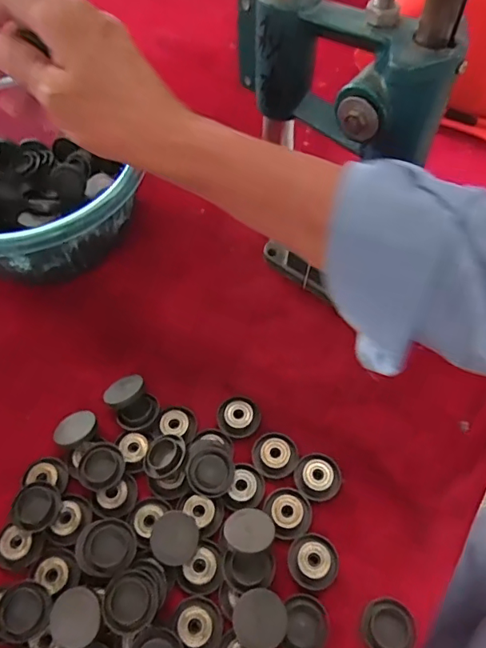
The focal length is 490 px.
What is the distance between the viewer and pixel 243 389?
40.2 cm

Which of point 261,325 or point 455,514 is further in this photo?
point 261,325

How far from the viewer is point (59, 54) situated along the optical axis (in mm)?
272

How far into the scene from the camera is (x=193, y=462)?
0.347 m

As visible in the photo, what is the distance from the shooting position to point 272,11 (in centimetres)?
32.0

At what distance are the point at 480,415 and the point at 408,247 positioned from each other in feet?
0.613

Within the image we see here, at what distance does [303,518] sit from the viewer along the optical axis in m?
0.341

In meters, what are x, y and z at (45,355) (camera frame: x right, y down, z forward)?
(-0.160, 0.026, 0.402)

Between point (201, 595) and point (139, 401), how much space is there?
0.142m

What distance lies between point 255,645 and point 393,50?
0.357 m

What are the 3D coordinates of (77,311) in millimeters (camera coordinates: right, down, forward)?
(-142, -11, 424)

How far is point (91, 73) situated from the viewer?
0.264 meters

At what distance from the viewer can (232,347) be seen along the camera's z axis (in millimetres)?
429

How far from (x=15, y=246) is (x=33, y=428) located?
14.0cm

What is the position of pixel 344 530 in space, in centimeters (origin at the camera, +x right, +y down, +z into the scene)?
(7.0, 14.2, 34.0)

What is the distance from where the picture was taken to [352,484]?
0.359 m

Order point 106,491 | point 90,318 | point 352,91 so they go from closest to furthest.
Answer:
point 352,91 → point 106,491 → point 90,318

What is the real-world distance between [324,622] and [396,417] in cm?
15.3

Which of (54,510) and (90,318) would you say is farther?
(90,318)

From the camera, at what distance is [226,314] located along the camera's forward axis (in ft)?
1.467

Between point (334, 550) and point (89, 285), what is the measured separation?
0.293 metres

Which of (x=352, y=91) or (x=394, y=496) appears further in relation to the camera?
(x=394, y=496)

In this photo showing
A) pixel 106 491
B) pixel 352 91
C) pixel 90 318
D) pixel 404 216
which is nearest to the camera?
pixel 404 216
